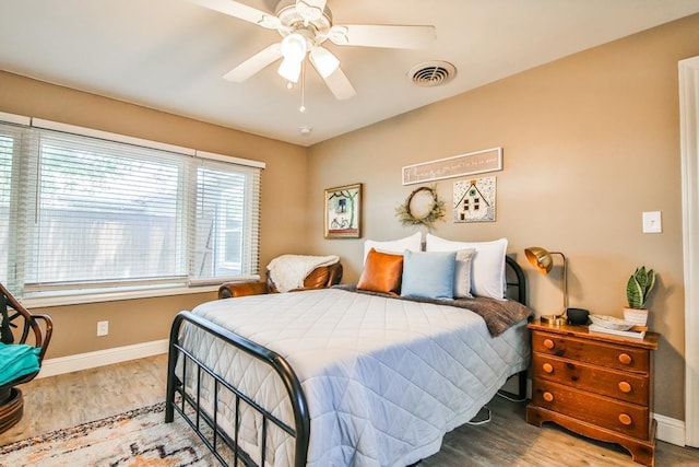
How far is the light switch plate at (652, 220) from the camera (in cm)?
201.2
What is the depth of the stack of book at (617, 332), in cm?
187.0
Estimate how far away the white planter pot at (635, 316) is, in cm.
189.8
